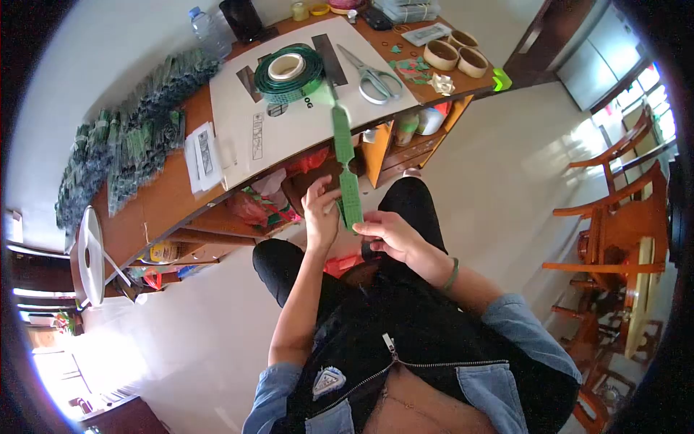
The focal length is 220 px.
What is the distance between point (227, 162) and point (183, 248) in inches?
22.11

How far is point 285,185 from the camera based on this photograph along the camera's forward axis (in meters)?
0.843

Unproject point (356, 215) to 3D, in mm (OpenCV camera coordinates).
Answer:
(19, 6, 385)

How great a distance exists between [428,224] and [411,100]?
0.298 m

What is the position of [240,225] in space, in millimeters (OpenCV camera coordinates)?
(-457, 57, 888)

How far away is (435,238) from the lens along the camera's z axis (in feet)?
1.719

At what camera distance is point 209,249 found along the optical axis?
83.7 cm

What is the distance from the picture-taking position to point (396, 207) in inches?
22.74

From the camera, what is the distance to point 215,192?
37.4 cm

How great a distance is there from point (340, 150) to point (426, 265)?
24.2 centimetres

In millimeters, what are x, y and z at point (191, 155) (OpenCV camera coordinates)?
(-338, -124, 389)

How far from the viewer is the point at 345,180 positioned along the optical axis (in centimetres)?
37.8

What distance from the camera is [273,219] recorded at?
3.398ft

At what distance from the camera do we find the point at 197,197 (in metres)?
0.373

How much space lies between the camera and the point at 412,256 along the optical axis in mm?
338
